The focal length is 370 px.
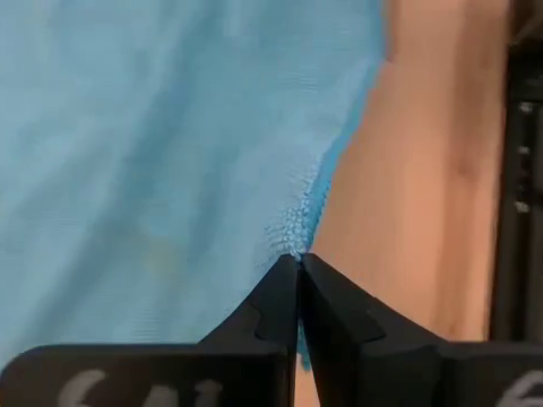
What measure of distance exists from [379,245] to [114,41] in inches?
6.98

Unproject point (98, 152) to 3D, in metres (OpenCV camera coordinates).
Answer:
(-0.092, -0.027, 0.191)

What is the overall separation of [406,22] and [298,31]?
6.1cm

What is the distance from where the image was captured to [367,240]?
0.175 metres

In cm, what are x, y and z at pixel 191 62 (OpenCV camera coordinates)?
(-4.3, -7.6, 19.7)

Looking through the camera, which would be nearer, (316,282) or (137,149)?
(316,282)

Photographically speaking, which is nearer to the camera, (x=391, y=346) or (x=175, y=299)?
(x=391, y=346)

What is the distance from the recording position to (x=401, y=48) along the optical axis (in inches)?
7.82

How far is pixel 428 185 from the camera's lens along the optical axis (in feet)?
0.584

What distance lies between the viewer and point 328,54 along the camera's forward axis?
19.3 centimetres

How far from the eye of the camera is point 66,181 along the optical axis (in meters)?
0.189

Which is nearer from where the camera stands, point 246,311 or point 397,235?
point 246,311

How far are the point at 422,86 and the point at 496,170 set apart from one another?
0.182 feet

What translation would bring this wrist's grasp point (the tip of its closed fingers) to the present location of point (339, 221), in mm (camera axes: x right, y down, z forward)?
(26, -12, 70)

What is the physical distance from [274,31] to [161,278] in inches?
5.63

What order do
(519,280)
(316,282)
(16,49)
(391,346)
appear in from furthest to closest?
(16,49) → (519,280) → (316,282) → (391,346)

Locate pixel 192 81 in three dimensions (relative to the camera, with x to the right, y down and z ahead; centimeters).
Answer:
(-4.2, -6.5, 19.6)

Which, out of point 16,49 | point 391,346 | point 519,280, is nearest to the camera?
point 391,346

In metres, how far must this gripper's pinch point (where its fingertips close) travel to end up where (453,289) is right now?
0.093

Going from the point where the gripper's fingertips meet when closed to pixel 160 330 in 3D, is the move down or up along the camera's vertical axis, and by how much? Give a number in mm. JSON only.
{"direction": "down", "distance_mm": 41}

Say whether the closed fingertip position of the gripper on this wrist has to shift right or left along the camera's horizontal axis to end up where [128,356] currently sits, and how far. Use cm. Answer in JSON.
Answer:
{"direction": "left", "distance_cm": 2.1}

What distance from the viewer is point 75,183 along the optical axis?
189 millimetres

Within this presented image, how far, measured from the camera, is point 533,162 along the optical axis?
17.1cm

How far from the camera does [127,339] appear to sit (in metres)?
0.174

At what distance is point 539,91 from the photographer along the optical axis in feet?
0.575

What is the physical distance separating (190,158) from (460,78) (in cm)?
14.5

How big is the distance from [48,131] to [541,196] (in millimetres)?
247
